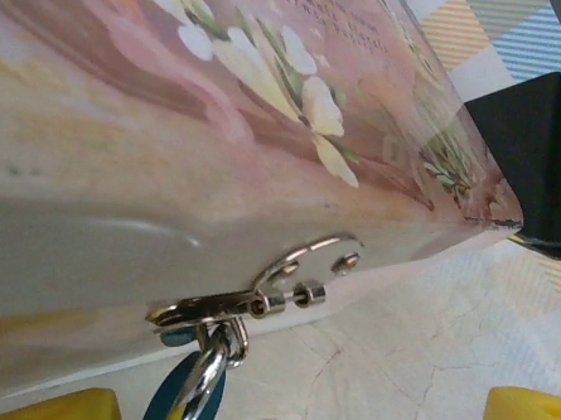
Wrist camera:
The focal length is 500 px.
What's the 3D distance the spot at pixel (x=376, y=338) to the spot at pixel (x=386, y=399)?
The distance from the spot at pixel (x=376, y=338) to the spot at pixel (x=386, y=399) is 1.1 in.

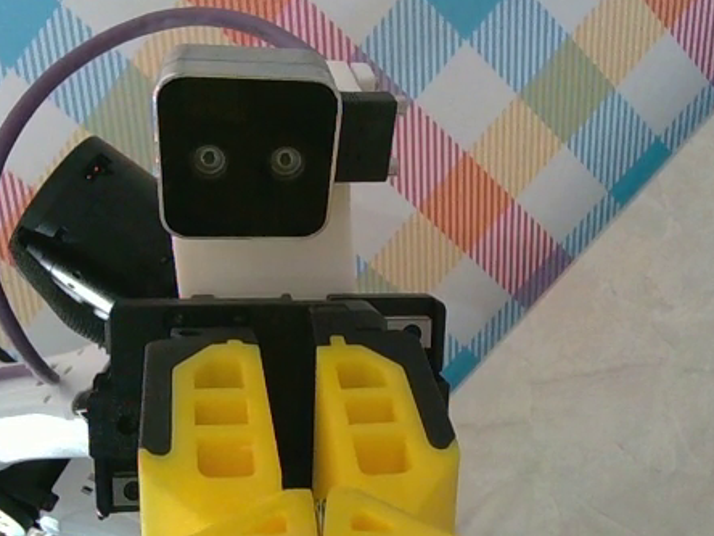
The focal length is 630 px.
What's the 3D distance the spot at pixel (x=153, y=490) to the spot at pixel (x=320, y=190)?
The distance from the spot at pixel (x=153, y=490) to the spot at pixel (x=320, y=190) is 3.3 in.

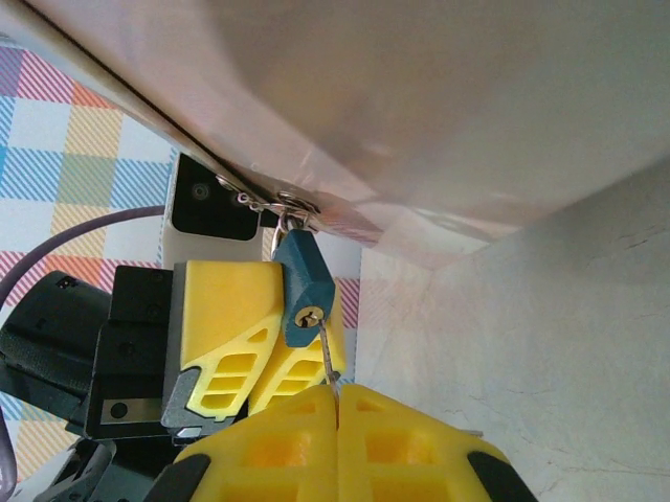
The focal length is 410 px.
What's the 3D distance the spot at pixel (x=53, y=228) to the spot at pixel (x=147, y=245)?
The distance from the spot at pixel (x=53, y=228) to the spot at pixel (x=147, y=245) is 6.0 in.

